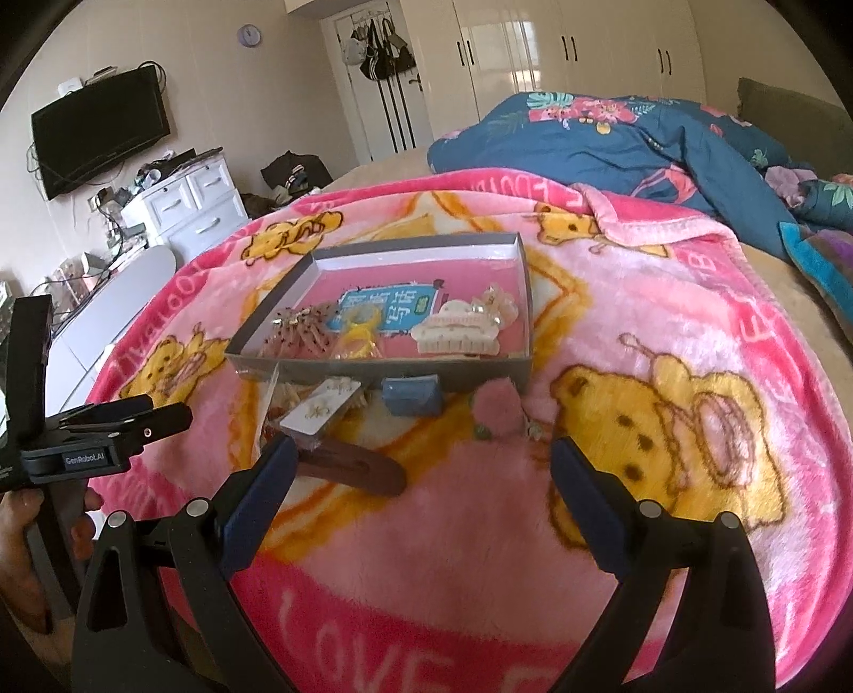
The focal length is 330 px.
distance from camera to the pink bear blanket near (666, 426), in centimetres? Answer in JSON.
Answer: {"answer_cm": 18.6}
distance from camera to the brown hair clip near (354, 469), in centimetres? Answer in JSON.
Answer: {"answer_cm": 20.7}
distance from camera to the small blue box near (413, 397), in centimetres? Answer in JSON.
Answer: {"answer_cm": 23.5}
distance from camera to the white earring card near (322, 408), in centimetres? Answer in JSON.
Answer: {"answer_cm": 23.2}
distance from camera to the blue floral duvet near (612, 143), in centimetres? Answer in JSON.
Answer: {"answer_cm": 42.1}
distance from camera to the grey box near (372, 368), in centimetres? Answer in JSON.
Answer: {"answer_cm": 25.7}
